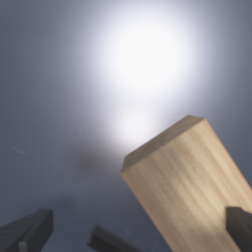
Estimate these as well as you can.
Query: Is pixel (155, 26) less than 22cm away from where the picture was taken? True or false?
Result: True
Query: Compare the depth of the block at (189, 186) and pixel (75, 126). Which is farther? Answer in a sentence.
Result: Pixel (75, 126) is the farther one.
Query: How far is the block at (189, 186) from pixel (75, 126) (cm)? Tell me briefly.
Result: Somewhere around 7.5cm.
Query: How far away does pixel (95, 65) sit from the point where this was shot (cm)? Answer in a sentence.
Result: It's about 14.7cm away.
